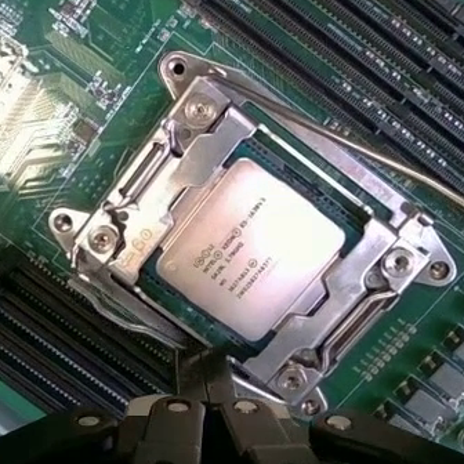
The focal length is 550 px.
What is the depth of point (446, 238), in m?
0.15
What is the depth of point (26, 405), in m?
0.17
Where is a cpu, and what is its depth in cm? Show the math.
Position in the image: (246, 250)
Opposite edges: (200, 308), (297, 193)
Size in pixels = sqrt((297 - 200)**2 + (308 - 193)**2) = 150 px
Real size ~ 4.2 cm
Depth = focal length * real size / size in pixels = 550 * 4.2 / 150 = 15.4 cm
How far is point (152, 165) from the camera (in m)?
0.15
